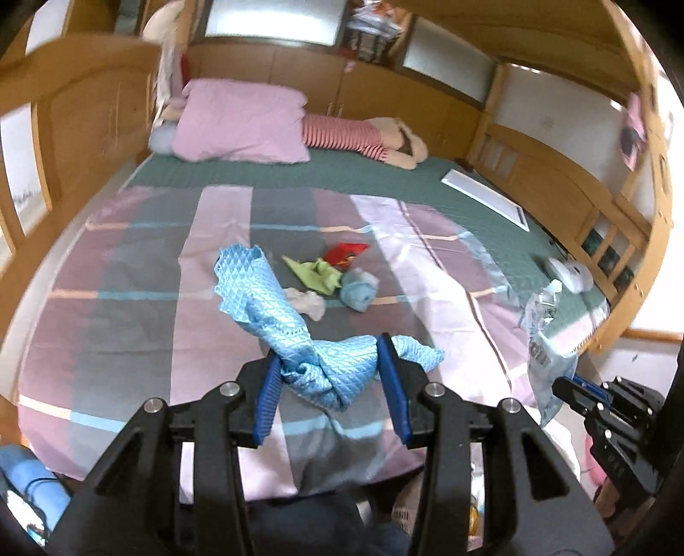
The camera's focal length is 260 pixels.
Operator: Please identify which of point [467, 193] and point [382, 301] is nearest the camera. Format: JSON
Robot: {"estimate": "point [382, 301]"}
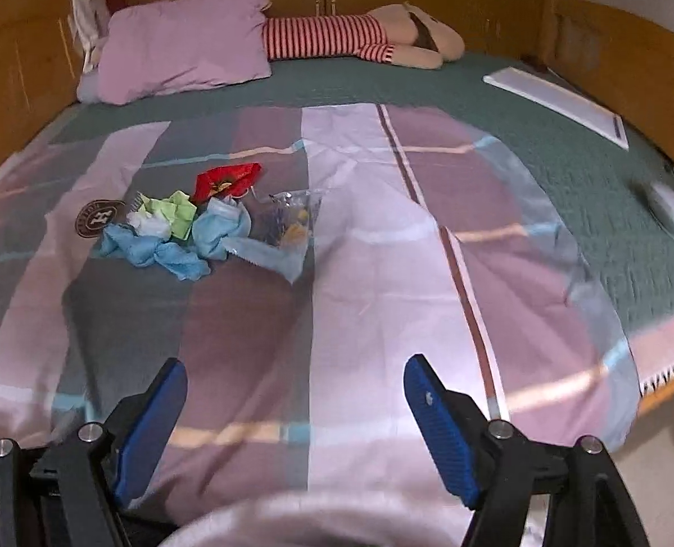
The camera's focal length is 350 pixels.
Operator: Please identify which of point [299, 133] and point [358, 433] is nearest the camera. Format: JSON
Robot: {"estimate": "point [358, 433]"}
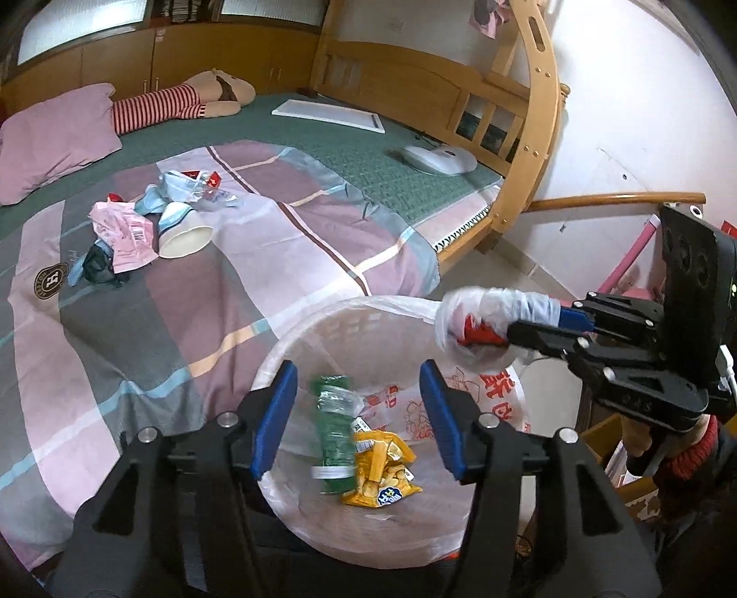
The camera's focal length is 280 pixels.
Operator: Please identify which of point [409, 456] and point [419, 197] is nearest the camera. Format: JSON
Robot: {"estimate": "point [409, 456]"}
